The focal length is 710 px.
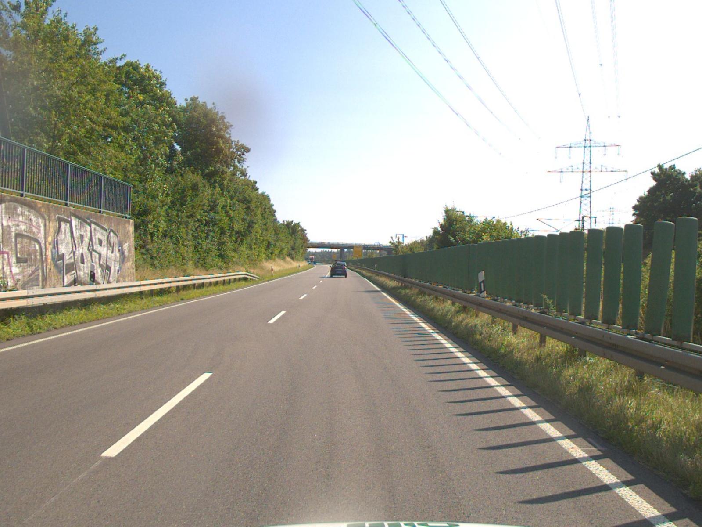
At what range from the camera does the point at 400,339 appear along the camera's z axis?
1396 cm

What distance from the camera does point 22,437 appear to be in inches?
244

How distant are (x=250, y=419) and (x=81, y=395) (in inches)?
92.3

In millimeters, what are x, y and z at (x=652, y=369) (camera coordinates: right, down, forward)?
(2984, 1003, 6956)

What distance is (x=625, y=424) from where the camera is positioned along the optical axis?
6542 millimetres

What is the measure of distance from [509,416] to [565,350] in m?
4.67

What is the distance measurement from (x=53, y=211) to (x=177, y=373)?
372 inches

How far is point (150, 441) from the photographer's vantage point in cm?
601

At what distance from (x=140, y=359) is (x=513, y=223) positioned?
919 inches

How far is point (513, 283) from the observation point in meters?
14.3

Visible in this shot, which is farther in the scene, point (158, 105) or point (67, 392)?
point (158, 105)

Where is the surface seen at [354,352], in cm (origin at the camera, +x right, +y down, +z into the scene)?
(6, 142, 1192)

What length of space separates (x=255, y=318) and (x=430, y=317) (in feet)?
15.8

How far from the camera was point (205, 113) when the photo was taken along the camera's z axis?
56.2 metres

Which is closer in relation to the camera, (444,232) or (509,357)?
(509,357)

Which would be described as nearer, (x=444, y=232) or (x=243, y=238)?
(x=444, y=232)

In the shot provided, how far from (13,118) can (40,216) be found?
6.82 meters

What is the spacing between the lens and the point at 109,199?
70.9 ft

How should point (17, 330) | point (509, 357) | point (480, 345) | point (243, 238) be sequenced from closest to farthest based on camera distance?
1. point (509, 357)
2. point (480, 345)
3. point (17, 330)
4. point (243, 238)

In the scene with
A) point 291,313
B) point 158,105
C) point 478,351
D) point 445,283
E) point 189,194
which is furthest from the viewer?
point 189,194

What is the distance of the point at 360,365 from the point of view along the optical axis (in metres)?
10.4

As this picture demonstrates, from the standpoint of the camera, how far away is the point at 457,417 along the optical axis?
7006 millimetres

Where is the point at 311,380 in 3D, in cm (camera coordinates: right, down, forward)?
(-50, 141, 896)
